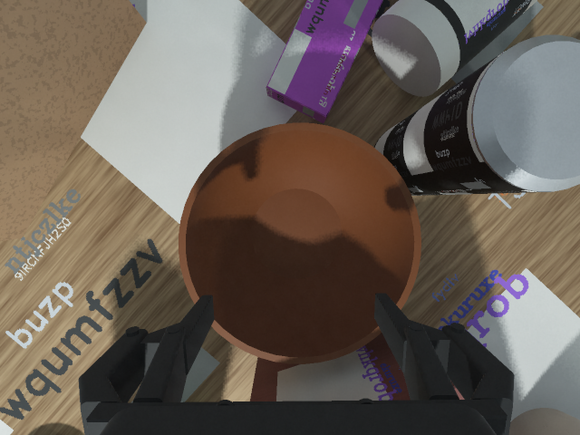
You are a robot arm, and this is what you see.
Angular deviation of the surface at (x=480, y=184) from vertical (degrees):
0
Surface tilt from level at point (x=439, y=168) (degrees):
90
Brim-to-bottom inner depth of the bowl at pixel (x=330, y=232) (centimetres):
5.9
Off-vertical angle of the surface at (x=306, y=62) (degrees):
90
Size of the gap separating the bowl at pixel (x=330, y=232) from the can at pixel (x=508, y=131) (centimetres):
0.5
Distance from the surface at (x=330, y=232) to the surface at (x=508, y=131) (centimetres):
14.1
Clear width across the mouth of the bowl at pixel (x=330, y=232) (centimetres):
12.8
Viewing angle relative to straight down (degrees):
3
